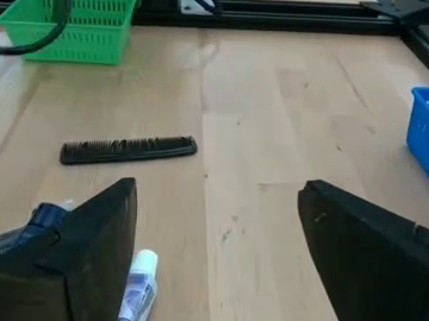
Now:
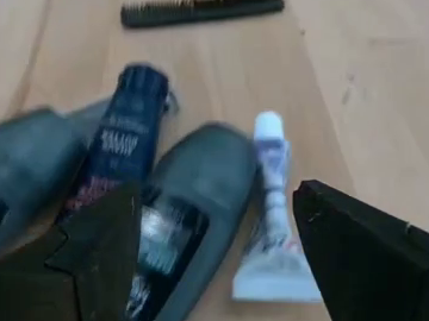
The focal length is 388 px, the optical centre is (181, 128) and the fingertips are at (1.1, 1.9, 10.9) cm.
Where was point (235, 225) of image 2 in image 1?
out of view
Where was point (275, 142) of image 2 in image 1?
[142, 277]
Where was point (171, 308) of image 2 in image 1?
out of view
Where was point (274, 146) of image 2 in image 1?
[138, 282]
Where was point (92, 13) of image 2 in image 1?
[39, 149]
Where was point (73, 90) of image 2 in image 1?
[3, 217]
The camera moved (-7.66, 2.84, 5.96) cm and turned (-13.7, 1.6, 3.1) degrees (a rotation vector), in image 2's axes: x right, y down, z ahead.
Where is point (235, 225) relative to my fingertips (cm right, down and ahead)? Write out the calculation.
Same point in image 1: out of view, so can't triangulate
Depth ≈ 16.4 cm
Right of the camera = (x − centre x) × depth ÷ focal length = (235 − 181) × 16.4 ÷ 388 = 2.3 cm
Down from the camera = (y − centre y) × depth ÷ focal length = (225 − 128) × 16.4 ÷ 388 = 4.1 cm
Offset = (right, down, depth) − fingertips = (2.3, 4.1, 16.4) − (1.1, 1.9, 10.9) = (1.2, 2.2, 5.5) cm
Would closing now pinch that exact spot? no
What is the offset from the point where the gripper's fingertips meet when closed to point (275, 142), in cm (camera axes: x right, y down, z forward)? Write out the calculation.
Same point in image 1: (142, 277)
Lens distortion: small
Without the rotation = (142, 277) rotated by (13.7, -1.6, -3.1) degrees = (139, 180)
Disparity in x = 139 − 275 = -136 px
Pixels from centre = 139 − 181 = -42 px
Depth = (focal length × move right − pixels from centre × move ahead) ÷ disparity = (388 × (-7.66) − (-42) × 5.96) ÷ (-136) = (-2972.08 − (-250.32)) ÷ (-136) = -2721.76 ÷ (-136) = 20.0 cm
Right of the camera = (x − centre x) × depth ÷ focal length = (275 − 181) × 20.0 ÷ 388 = 4.8 cm
Down from the camera = (y − centre y) × depth ÷ focal length = (142 − 128) × 20.0 ÷ 388 = 0.7 cm
Offset = (right, down, depth) − fingertips = (4.8, 0.7, 20.0) − (1.1, 1.9, 10.9) = (3.7, -1.2, 9.1) cm
Would closing now pinch that exact spot? no
